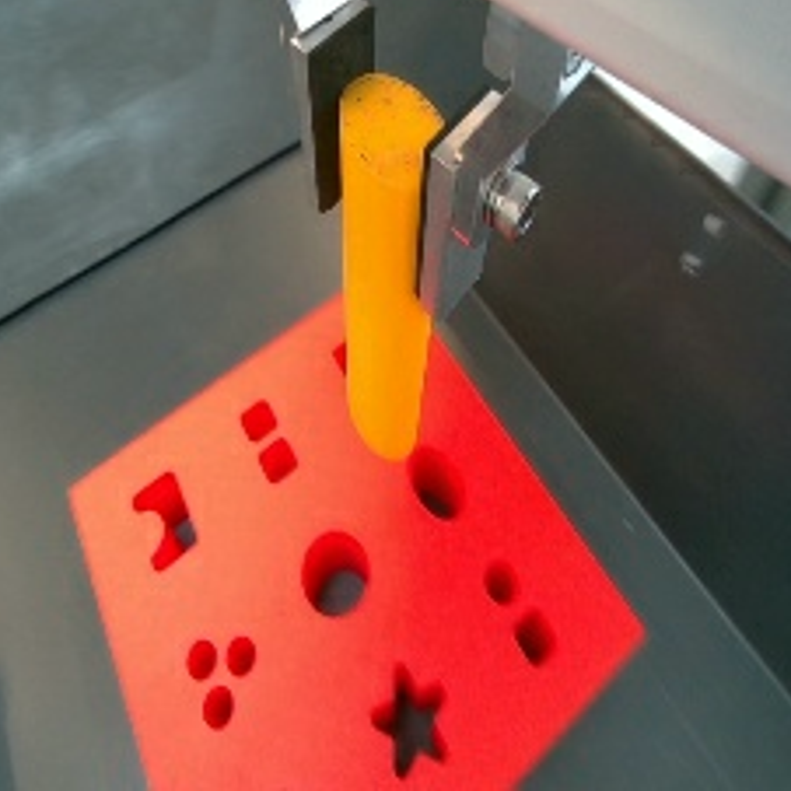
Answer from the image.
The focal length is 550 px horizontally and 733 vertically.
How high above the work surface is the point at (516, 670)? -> approximately 5.0 centimeters
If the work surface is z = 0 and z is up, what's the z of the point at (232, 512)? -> approximately 4.9 centimeters
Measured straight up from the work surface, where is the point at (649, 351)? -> approximately 6.4 centimeters
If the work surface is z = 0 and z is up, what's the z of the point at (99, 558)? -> approximately 5.0 centimeters
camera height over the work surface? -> approximately 34.2 centimeters
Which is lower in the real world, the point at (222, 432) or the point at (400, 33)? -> the point at (222, 432)
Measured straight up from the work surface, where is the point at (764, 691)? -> approximately 0.0 centimeters
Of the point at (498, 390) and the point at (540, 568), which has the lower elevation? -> the point at (498, 390)
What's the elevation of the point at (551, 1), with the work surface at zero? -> approximately 30.1 centimeters
